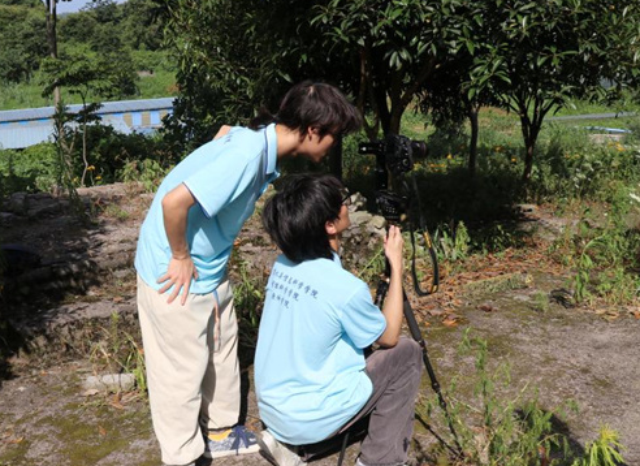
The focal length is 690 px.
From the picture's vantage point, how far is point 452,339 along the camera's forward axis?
4.75 metres

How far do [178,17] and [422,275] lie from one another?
3.88 meters

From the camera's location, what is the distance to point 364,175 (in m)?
9.97

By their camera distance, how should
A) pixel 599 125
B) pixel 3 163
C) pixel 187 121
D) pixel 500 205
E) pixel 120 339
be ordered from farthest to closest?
pixel 599 125 → pixel 3 163 → pixel 187 121 → pixel 500 205 → pixel 120 339

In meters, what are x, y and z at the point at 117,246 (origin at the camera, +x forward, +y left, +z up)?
(5.99, 1.77, -0.12)

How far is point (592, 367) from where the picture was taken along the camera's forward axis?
434 centimetres

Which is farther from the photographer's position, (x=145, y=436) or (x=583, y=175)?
(x=583, y=175)

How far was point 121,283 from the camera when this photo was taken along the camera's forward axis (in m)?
5.46

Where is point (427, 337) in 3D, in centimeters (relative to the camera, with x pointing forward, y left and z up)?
(480, -75, -73)

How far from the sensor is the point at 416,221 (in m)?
7.37

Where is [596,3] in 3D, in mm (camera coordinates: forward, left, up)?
(5399, -2159, 1793)

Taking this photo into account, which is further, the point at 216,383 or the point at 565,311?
the point at 565,311

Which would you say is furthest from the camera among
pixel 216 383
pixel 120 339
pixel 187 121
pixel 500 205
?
pixel 187 121

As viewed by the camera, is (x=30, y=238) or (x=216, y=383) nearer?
(x=216, y=383)

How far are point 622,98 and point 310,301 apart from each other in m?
5.51

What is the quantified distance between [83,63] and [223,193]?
22.9 feet

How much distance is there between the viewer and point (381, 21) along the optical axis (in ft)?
16.8

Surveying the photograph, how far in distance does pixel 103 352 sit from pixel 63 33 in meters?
40.3

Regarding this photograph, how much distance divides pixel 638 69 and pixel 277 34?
311 cm

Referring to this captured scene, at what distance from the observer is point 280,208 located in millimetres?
2798

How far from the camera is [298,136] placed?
286cm

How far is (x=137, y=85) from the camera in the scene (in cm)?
2996

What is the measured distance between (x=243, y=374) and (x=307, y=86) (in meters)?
2.15
